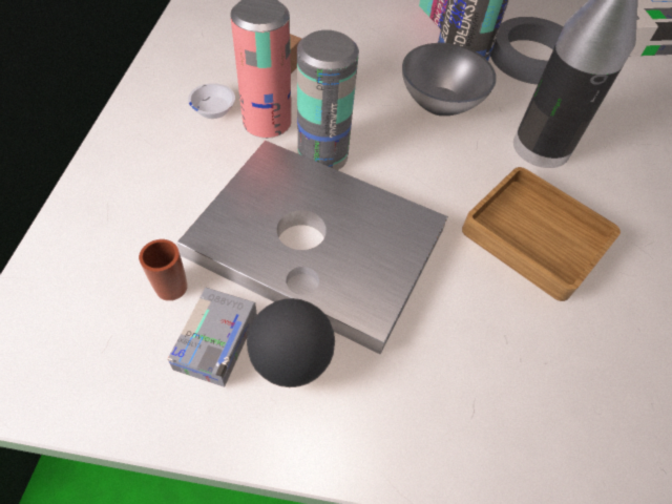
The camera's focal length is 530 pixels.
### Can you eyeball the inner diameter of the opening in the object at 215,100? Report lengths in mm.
45

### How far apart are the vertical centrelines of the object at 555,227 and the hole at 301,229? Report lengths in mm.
228

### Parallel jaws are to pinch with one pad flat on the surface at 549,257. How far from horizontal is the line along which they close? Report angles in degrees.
90

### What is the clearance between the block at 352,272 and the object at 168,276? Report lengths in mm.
15

